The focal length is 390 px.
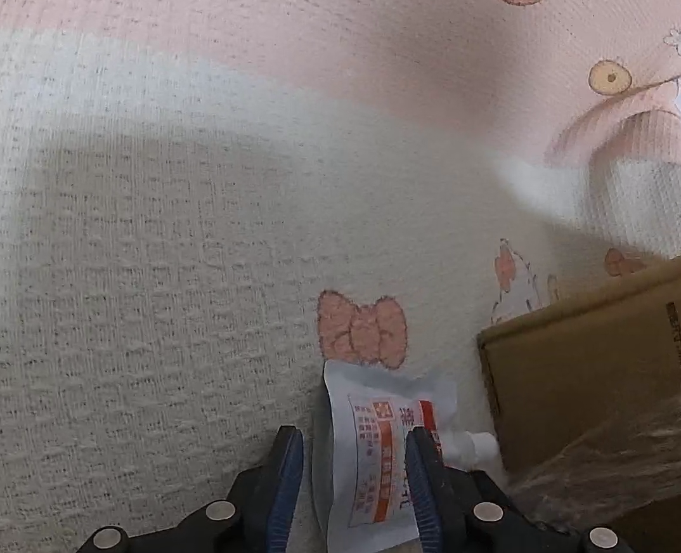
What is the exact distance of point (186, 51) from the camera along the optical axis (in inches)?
6.06

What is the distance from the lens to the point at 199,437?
0.10 meters

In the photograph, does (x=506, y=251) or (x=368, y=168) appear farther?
(x=506, y=251)

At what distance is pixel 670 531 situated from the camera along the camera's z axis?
0.12m

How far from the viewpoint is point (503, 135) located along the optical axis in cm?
39.9

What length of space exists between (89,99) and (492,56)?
0.34m

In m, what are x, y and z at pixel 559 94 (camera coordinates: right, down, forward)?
(0.253, -0.230, 0.379)

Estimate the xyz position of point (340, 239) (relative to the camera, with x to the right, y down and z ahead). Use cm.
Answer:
(0.0, -1.7, 18.1)

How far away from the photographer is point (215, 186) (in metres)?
0.14

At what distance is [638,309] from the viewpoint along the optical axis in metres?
0.16

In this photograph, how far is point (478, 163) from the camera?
1.161ft

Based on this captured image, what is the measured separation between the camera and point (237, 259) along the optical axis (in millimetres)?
139

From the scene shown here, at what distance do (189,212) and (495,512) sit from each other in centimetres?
13.0

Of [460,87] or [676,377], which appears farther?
[460,87]

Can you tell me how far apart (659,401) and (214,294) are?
208 mm

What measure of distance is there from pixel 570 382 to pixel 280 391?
0.16 meters

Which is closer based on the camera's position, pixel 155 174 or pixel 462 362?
pixel 155 174

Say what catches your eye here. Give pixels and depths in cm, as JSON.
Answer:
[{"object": "white spouted pouch", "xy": [369, 456], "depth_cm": 12.4}, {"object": "cardboard box", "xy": [642, 373], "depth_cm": 15.1}]
